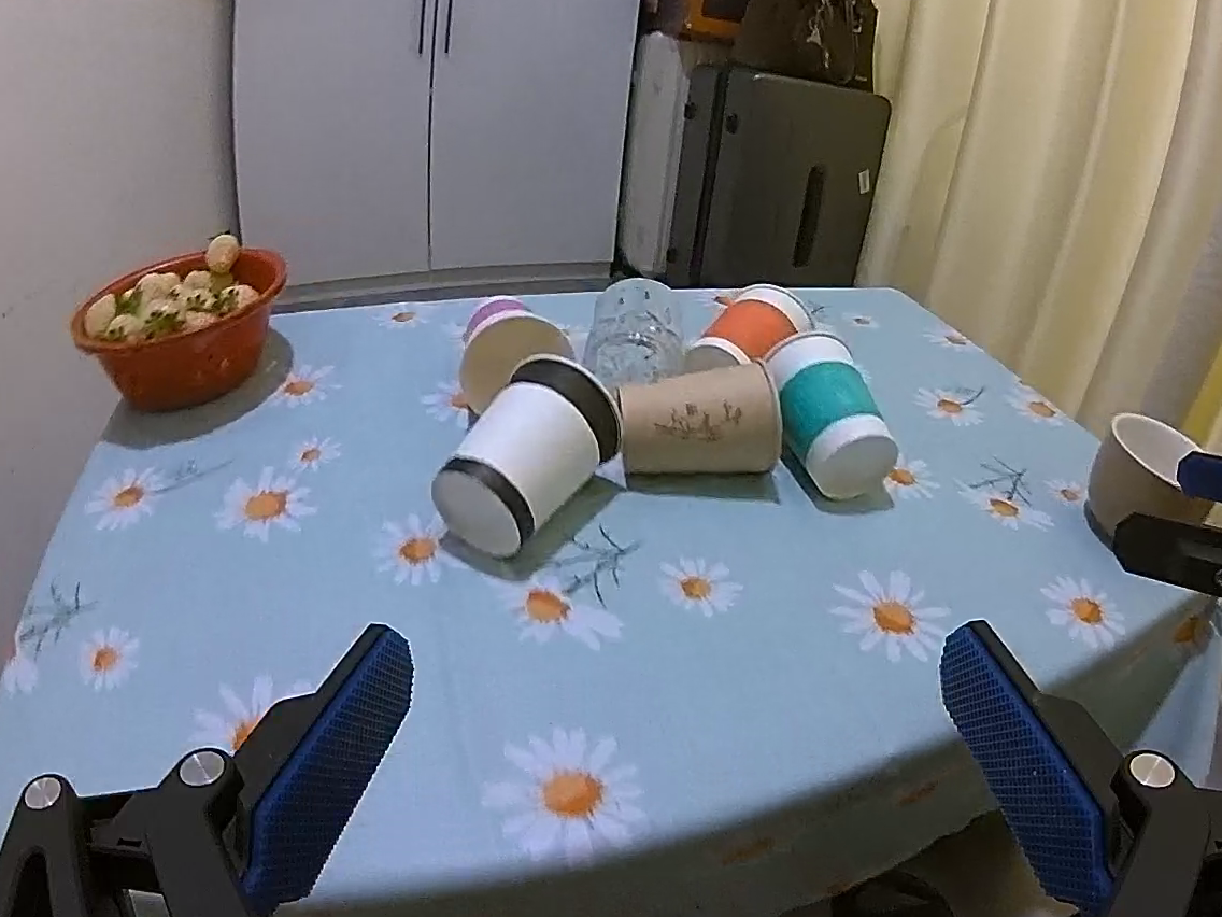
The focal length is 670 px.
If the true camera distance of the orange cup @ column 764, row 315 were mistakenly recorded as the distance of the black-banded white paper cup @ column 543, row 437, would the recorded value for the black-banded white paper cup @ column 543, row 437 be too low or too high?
too high

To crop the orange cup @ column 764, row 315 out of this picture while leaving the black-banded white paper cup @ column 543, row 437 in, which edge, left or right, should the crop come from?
right

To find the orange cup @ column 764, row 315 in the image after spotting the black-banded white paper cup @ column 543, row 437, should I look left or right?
right

